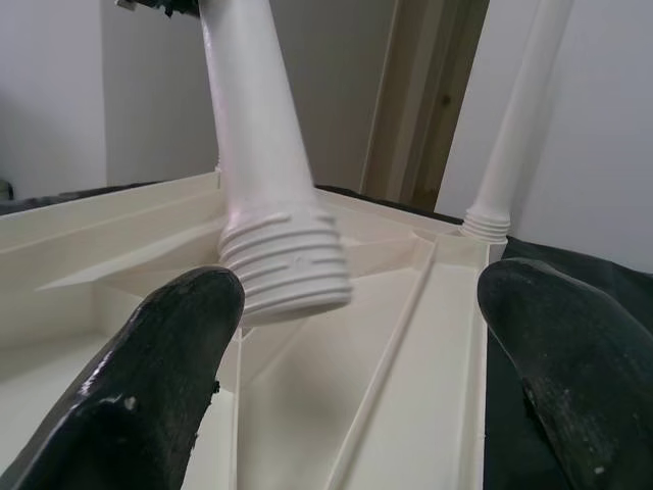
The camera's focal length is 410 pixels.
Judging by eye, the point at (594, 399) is 65 mm from the camera.
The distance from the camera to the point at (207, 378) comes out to 78 mm.
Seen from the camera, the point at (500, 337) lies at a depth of 92 mm.
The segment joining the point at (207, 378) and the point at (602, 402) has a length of 67 mm.
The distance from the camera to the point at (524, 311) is 82 mm.
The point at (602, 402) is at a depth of 63 mm.
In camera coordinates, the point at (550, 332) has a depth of 75 mm.
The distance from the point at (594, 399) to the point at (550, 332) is 13 mm.
